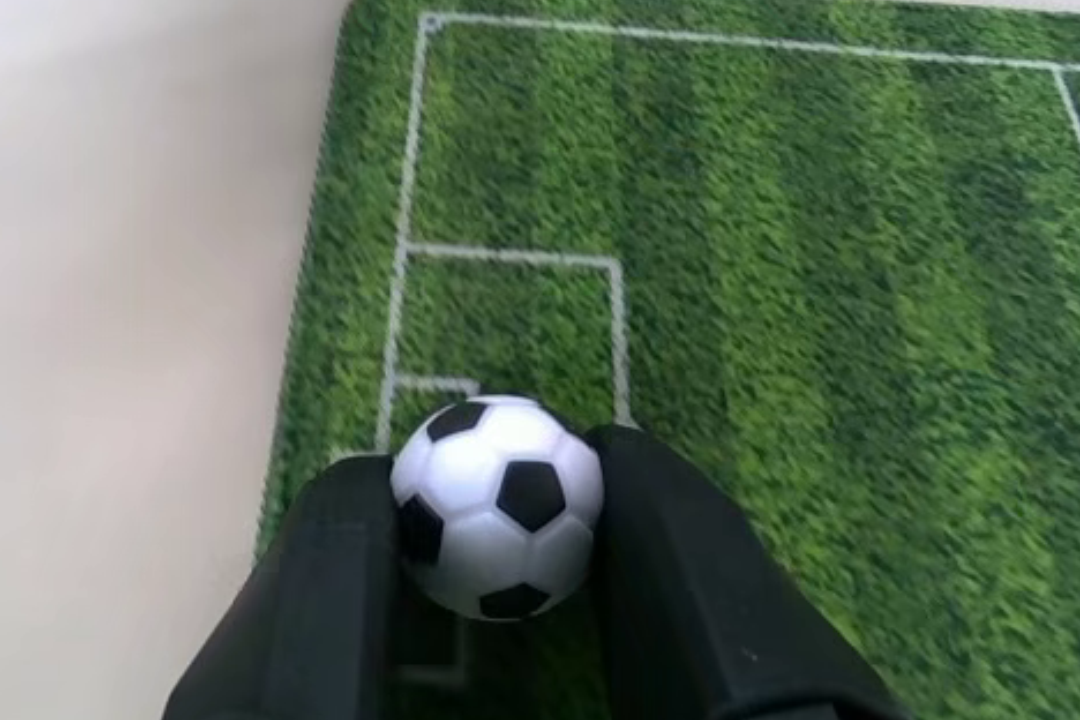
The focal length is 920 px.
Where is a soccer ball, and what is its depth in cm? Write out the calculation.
Pixel: (497, 488)
Edges: (496, 395), (496, 619)
Size in the image = 619 − 395 = 224 px
Physical size ≈ 2.2 cm
Distance from the camera = focal length × physical size ÷ size in the image = 920 × 2.2 ÷ 224 = 9.0 cm
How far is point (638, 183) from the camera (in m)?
0.140
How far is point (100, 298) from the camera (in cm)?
13.1
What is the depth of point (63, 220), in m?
0.138
